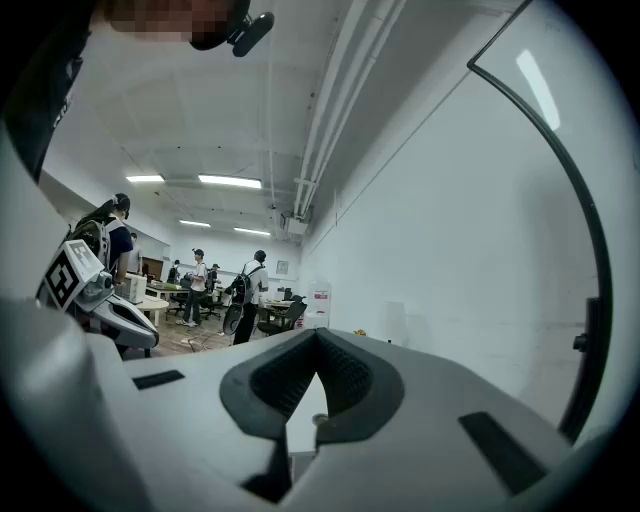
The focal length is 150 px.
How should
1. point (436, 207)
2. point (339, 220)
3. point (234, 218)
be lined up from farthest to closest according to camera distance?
point (234, 218) > point (339, 220) > point (436, 207)

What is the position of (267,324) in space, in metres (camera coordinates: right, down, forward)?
(-0.938, 1.227, 2.531)

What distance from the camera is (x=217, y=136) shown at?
1950 millimetres

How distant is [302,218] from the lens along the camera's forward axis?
11.393 ft

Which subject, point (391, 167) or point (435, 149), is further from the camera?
point (391, 167)

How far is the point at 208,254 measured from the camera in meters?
4.906

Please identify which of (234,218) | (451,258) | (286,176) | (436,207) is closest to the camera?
(451,258)

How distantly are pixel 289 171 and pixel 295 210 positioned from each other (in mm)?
832

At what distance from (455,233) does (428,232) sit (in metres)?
0.148

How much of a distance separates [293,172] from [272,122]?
1144mm

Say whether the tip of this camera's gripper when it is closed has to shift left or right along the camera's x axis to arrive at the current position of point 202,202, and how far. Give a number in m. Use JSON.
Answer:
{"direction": "left", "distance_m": 3.541}

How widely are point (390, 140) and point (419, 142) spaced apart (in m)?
0.374

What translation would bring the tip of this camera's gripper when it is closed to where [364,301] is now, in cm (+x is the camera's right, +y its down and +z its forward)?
(36.0, 30.1, 103.7)

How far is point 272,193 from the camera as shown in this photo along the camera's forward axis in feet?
9.447

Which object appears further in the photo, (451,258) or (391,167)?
(391,167)

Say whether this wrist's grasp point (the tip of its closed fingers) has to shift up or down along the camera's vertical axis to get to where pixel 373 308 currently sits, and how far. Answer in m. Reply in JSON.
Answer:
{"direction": "down", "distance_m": 0.314}

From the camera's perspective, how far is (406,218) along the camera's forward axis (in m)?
0.800

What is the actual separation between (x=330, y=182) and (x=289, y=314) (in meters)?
2.631

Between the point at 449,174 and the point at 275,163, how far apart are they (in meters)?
2.977

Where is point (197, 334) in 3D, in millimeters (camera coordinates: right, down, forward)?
(-2409, 1542, 2326)

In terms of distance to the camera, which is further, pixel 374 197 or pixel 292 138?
pixel 292 138

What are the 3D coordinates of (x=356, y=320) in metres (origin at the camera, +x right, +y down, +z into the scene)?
(0.311, 0.541, 1.209)

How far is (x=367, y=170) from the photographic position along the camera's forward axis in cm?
132.0

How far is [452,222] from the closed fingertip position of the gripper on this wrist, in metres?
0.723

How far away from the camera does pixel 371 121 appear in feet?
4.170

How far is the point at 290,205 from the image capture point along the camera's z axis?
378.7 centimetres

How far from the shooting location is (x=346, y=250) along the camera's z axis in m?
1.658
